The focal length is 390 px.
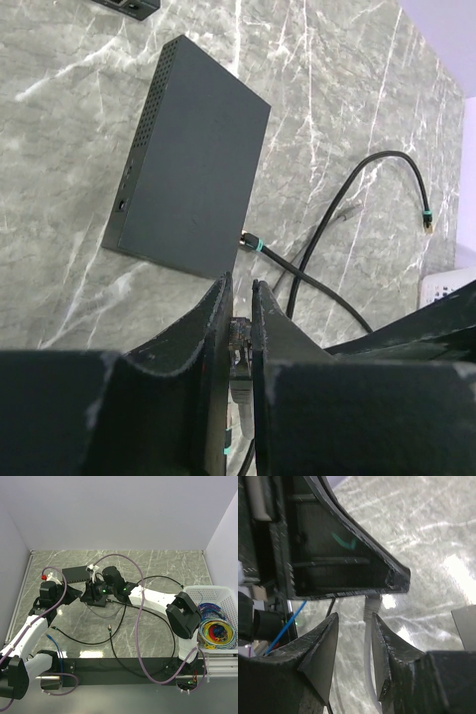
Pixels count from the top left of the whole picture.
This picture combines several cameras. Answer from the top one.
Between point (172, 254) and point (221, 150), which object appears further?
point (221, 150)

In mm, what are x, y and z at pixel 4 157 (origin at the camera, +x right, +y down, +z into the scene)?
(-133, -45, 227)

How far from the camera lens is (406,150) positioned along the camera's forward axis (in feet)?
1.948

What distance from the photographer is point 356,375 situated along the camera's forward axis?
0.033 meters

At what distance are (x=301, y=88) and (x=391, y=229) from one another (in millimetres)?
263

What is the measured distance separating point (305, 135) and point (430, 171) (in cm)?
36.3

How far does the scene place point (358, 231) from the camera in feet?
1.631

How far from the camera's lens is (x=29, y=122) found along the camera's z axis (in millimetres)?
235

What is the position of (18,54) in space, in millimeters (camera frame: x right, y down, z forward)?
(-127, -107, 231)

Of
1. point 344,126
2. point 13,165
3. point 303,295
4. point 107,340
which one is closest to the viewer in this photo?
point 13,165

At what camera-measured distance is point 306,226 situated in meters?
0.422

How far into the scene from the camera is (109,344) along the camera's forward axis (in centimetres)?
27.1

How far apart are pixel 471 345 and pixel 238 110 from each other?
24.0 centimetres

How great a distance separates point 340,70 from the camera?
461 millimetres

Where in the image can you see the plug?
(239,345)

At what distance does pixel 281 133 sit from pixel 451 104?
0.534 metres

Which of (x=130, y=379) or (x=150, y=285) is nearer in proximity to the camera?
(x=130, y=379)

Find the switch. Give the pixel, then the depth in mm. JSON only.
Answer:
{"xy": [194, 164], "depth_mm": 286}

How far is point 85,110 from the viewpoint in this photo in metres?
0.258
